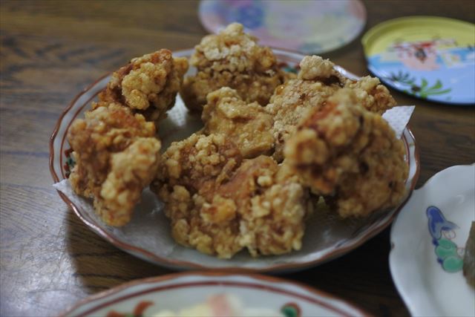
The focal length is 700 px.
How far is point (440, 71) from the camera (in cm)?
54.4
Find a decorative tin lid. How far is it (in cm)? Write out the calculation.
Pixel: (425, 58)
Opposite edges: (363, 38), (474, 73)
Size in the image = √((474 − 363)² + (73 − 38)²) = 116 px
Actual size ≈ 9.4 cm
Distance from the camera = focal length × actual size ÷ size in the image = 700 × 9.4 ÷ 116 = 56.7 cm
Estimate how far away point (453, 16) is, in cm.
63.1
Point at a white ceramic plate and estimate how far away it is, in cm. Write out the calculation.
Pixel: (156, 225)
Opposite edges: (53, 174), (379, 231)
Size in the image = √((379 − 53)² + (231 − 174)²) = 331 px
Actual size ≈ 18.2 cm
Distance from the camera = focal length × actual size ÷ size in the image = 700 × 18.2 ÷ 331 = 38.5 cm
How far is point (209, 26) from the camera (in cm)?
61.5
